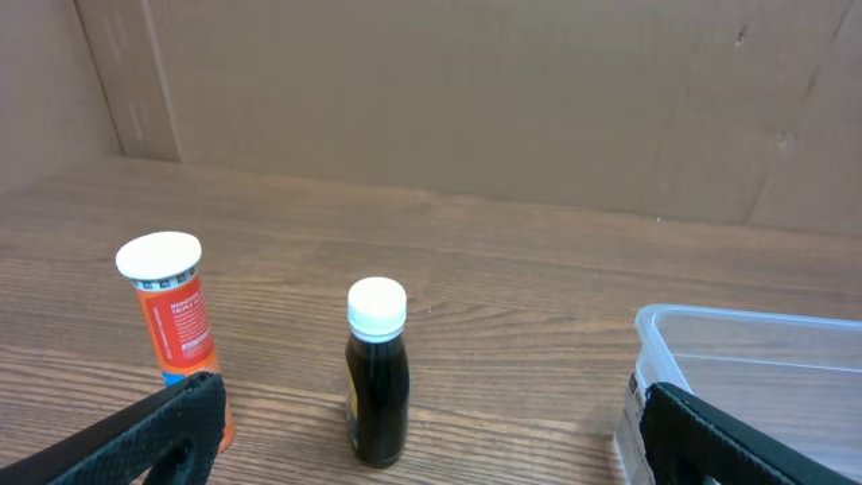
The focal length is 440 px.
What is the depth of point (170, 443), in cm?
7.7
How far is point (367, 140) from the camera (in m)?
0.59
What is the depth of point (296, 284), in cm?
40.5
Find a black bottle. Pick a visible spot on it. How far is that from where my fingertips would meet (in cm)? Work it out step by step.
Where the fingertips would meet: pixel (428, 398), depth ≈ 9.5 cm
Black bottle: pixel (379, 371), depth ≈ 22.1 cm
Forward = object depth − fingertip depth = 22.1 − 9.5 = 12.6 cm
Right of the fingertips ≈ -2.6 cm
Down from the fingertips ≈ 3.1 cm
Distance = √(forward² + right² + down²) = √(12.6² + (-2.6)² + 3.1²) = 13.2 cm
